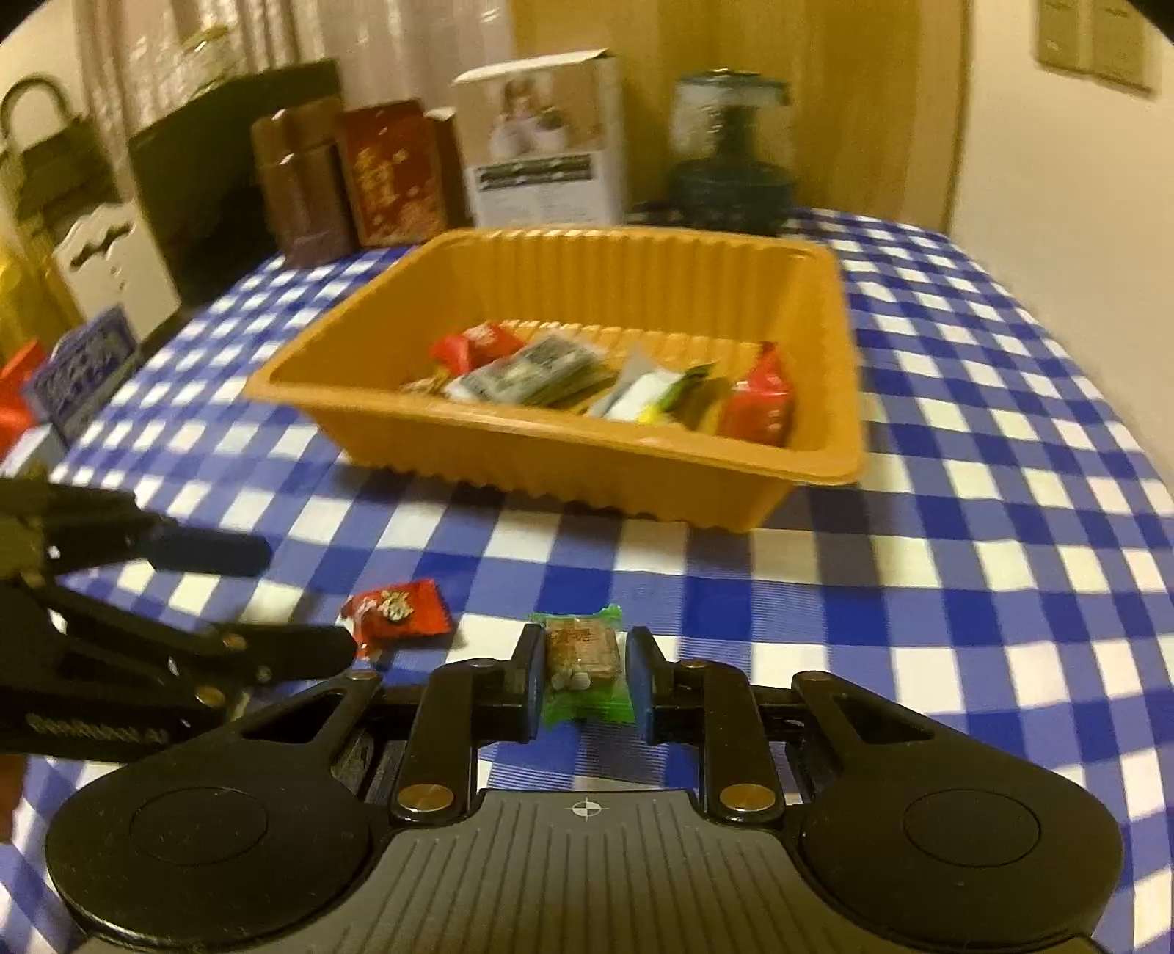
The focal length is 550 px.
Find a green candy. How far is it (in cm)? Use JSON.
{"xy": [585, 659], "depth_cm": 12.6}
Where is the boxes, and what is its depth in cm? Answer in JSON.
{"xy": [540, 147], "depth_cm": 40.1}
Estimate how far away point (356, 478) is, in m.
0.267
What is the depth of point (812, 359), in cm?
22.6
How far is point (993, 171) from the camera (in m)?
0.365
